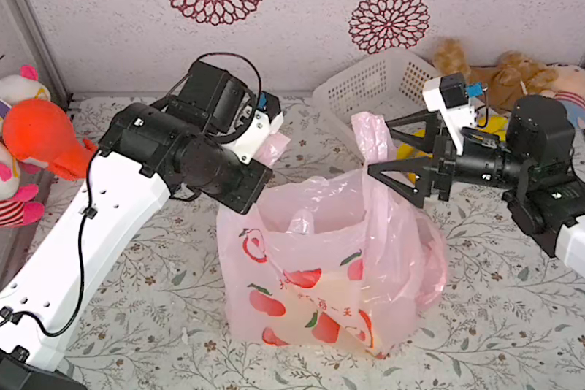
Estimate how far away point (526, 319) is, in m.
0.905
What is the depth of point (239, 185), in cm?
65.5
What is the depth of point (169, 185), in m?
0.505
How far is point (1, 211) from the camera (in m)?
0.918
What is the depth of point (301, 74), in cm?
123.5
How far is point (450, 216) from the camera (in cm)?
104.2
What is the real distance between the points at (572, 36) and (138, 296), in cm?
102.3
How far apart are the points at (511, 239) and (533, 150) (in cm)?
45.6
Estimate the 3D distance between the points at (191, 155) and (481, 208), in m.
0.706
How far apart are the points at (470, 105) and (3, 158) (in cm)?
71.1
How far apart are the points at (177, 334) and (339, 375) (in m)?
0.271
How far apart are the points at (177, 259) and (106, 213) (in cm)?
54.0
